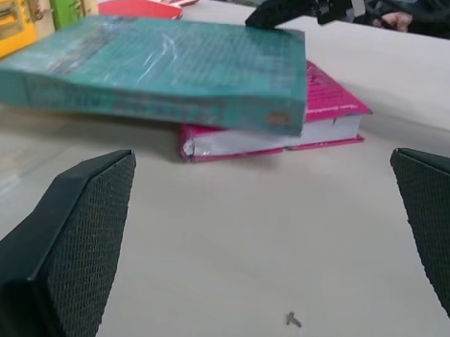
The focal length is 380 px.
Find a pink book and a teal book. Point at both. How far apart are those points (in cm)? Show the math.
Pink book: at (335, 112), depth ≈ 30.3 cm
Teal book: at (225, 76), depth ≈ 29.8 cm
Offset across the image ≈ 9.2 cm
Depth offset = 30.3 - 29.8 = 0.5 cm
Total distance = √(offset across the image² + depth offset²) = √(9.2² + 0.5²) = 9.2 cm
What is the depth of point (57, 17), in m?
0.43
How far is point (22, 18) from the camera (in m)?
0.39
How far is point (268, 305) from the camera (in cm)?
18.1
